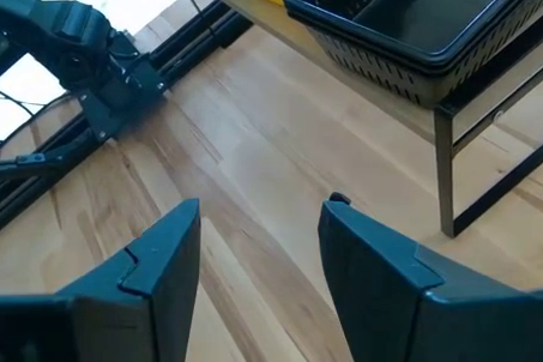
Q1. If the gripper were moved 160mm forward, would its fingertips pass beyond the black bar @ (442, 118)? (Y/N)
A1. Y

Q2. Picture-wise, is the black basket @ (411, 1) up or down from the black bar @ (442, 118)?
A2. up

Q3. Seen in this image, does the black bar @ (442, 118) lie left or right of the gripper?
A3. right

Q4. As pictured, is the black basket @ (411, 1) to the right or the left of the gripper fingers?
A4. right

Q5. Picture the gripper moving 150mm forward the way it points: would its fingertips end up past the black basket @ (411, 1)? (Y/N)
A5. N

